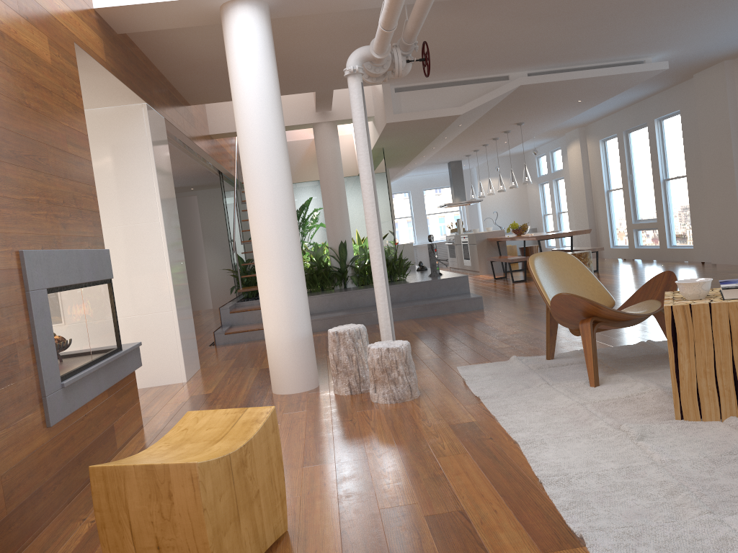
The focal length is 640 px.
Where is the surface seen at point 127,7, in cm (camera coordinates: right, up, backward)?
(-154, 172, -407)

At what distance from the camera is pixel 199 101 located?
275 inches

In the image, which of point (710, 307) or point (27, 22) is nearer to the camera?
point (710, 307)

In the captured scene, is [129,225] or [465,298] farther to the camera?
[465,298]

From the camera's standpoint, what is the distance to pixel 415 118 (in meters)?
7.35

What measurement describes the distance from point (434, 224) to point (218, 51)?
493 inches

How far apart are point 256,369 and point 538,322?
260 centimetres

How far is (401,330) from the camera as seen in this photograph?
260 inches

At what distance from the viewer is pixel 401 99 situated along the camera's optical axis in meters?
7.46

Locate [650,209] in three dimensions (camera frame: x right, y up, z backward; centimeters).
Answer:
(488, 117, -1109)

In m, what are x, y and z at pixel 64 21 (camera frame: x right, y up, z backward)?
(-1.65, 1.38, -3.47)

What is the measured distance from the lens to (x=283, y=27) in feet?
16.5

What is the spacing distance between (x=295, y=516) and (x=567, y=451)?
1.12 m

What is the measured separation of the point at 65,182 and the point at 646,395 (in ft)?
10.1

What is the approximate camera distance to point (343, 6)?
4.52 meters

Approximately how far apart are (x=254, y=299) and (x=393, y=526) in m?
6.75

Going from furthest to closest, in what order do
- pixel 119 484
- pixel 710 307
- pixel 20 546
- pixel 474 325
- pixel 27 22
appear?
pixel 474 325 > pixel 27 22 > pixel 710 307 > pixel 20 546 > pixel 119 484

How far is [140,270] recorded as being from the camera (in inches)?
203

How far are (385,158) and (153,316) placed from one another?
6.21m

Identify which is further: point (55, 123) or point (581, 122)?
point (581, 122)

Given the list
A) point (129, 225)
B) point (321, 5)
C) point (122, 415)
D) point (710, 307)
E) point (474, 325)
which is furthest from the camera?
point (474, 325)

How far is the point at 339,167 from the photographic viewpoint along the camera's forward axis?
849cm

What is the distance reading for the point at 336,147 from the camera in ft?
27.8
